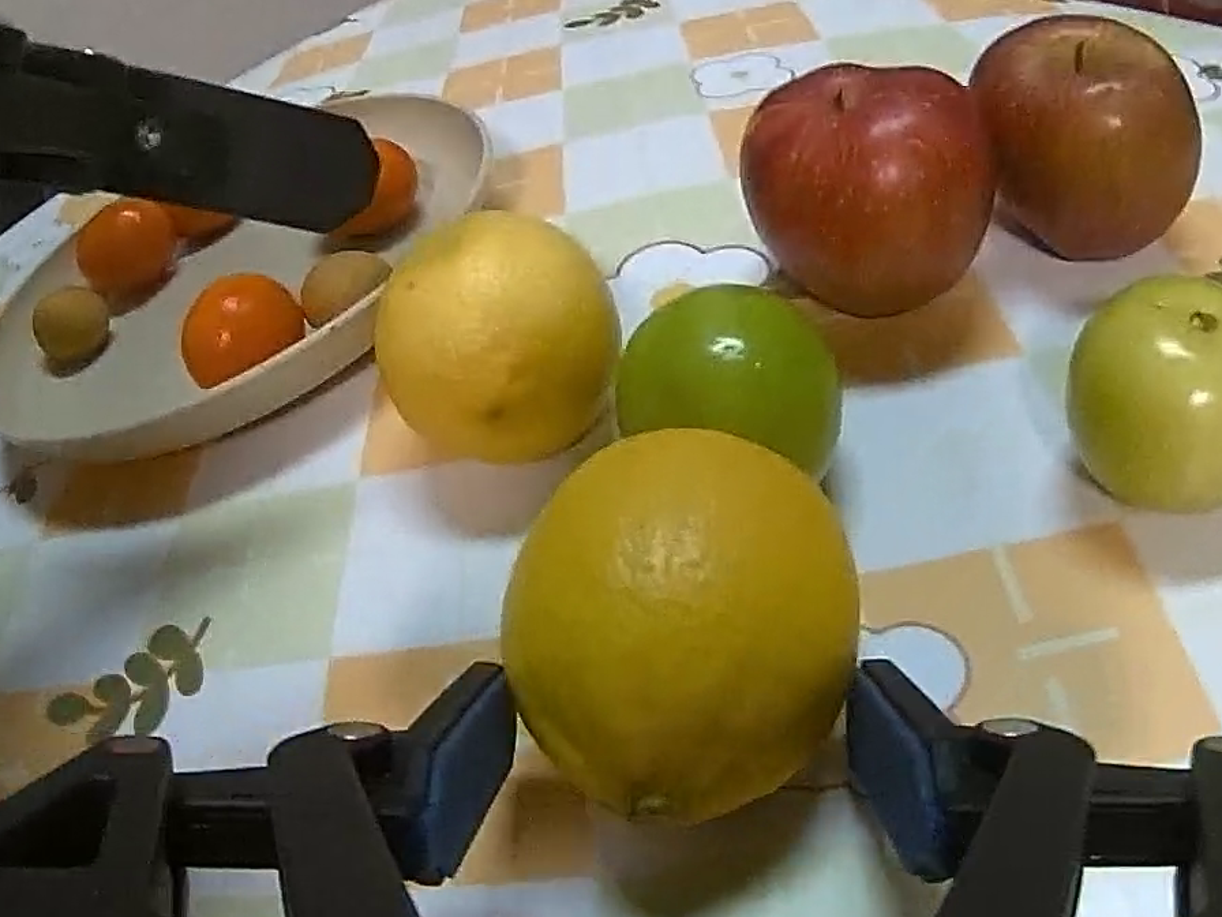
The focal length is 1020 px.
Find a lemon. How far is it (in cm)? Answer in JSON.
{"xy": [683, 607], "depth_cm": 12.0}
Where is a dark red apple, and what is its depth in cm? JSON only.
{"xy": [866, 171], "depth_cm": 21.5}
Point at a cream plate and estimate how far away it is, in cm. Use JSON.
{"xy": [153, 423], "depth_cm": 24.3}
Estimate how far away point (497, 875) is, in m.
0.16
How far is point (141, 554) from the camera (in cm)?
24.2
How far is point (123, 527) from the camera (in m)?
0.25
